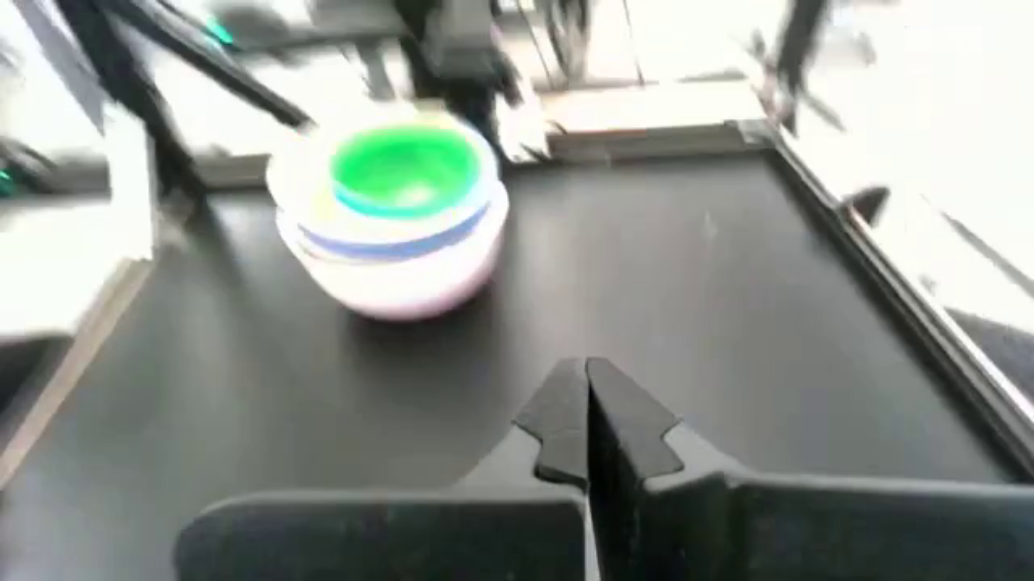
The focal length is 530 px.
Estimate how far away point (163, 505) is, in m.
0.354
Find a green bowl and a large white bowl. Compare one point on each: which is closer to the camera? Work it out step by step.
Green bowl: at (404, 167), depth: about 48.0 cm
Large white bowl: at (411, 289), depth: about 43.0 cm
Depths: 43.0 < 48.0
Closer to the camera: large white bowl
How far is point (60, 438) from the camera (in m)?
0.398
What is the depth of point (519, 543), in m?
0.035
